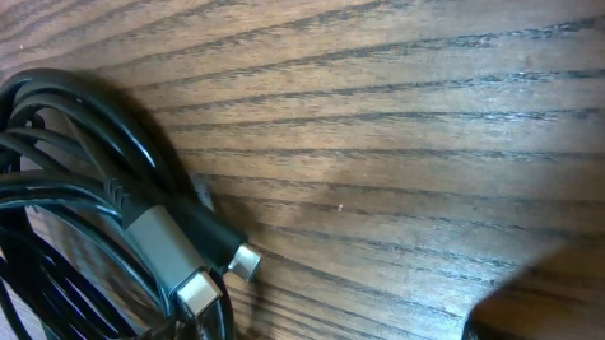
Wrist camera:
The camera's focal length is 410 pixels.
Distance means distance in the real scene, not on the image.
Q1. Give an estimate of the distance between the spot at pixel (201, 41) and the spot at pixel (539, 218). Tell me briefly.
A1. About 9.1 cm, straight-line.

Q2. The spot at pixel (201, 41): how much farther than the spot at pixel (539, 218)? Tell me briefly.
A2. My estimate is 3.5 cm.

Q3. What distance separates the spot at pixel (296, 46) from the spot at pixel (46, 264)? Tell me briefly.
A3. They're about 14.1 cm apart.

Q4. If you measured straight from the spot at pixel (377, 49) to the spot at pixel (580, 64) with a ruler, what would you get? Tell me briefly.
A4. Best guess: 3.7 cm.

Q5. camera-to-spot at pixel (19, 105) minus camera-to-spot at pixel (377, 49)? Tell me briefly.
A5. It's 6.1 cm farther away.

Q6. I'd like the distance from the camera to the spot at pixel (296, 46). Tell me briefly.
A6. Depth: 9.6 cm.

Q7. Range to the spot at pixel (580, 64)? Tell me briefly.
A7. Maybe 6.7 cm.

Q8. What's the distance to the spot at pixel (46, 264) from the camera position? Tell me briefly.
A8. I'd estimate 17.0 cm.

